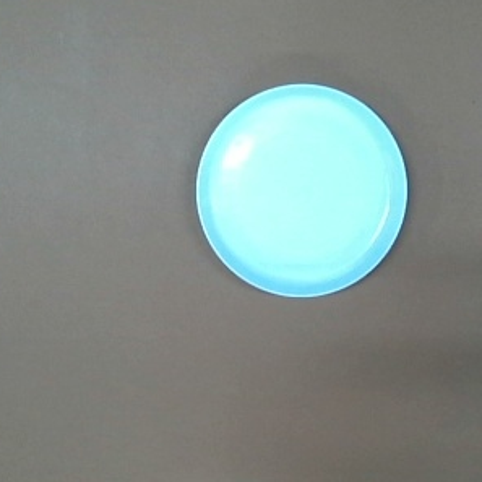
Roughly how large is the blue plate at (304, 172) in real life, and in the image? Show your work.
Physical span ≈ 18.5 cm
Edges: (301, 85), (301, 296)
Span in the image = 296 − 85 = 211 px
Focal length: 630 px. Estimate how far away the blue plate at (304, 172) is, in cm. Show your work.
Distance from the camera = focal length × physical span / span in the image = 630 × 18.5 / 211 = 55.2 cm
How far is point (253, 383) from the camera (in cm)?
60.7
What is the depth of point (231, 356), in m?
0.602
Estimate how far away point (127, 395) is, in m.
0.611
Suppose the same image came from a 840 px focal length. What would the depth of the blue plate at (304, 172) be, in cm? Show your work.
Distance from the camera = focal length × physical span / span in the image = 840 × 18.5 / 211 = 73.6 cm
